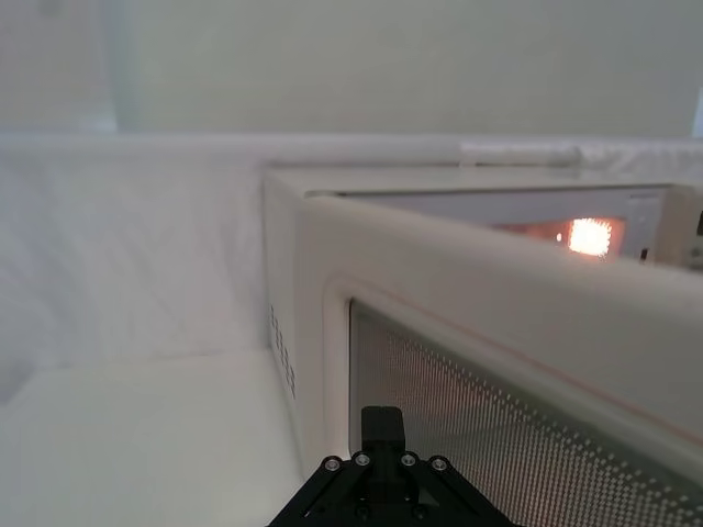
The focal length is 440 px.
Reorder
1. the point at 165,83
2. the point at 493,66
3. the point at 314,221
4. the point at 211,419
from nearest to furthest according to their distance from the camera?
1. the point at 314,221
2. the point at 211,419
3. the point at 165,83
4. the point at 493,66

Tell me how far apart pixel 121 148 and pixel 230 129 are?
16.5 centimetres

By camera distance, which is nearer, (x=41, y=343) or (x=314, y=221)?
(x=314, y=221)

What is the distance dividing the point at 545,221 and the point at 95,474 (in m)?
0.45

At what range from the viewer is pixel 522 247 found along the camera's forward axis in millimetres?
159

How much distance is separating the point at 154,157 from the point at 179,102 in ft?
0.43

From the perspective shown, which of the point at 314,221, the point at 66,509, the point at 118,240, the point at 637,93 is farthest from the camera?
the point at 637,93

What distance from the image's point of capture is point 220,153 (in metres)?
0.53

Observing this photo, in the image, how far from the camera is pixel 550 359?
0.14 m

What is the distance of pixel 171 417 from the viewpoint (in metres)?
0.46

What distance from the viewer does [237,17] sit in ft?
1.94

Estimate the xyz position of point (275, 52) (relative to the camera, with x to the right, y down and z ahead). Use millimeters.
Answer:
(-115, -302, 617)

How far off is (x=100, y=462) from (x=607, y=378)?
43.5 centimetres

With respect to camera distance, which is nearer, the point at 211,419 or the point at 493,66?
the point at 211,419

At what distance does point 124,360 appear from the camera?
0.56 meters

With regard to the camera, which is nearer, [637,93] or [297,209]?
[297,209]

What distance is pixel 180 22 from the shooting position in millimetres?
573

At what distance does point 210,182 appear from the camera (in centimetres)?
53.2

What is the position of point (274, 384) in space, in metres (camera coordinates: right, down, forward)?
(-0.099, 0.147, 0.527)

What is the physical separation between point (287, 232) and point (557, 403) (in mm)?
271

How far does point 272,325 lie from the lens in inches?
21.74

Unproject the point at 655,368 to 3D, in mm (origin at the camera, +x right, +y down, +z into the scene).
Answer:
(81, 28, 117)

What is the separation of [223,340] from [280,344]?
14.4cm
